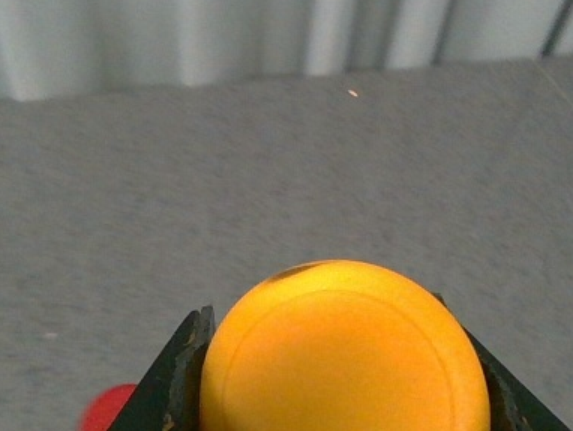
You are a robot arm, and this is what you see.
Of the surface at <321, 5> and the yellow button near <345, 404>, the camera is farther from the surface at <321, 5>.
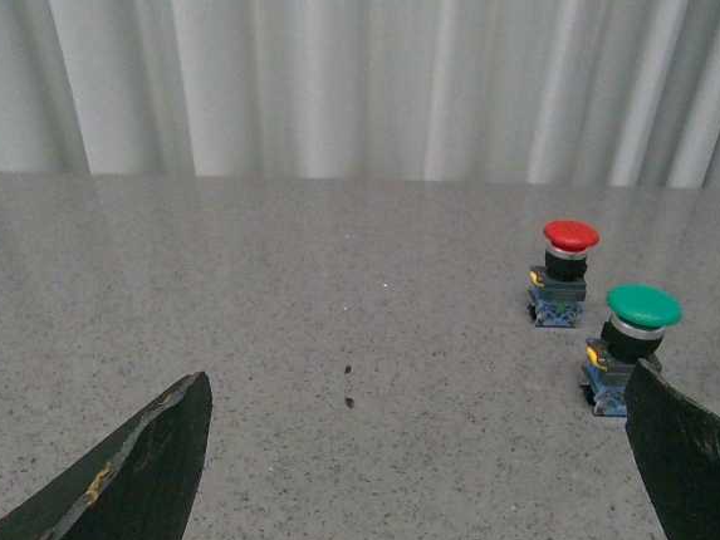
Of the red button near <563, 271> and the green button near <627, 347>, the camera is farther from the red button.
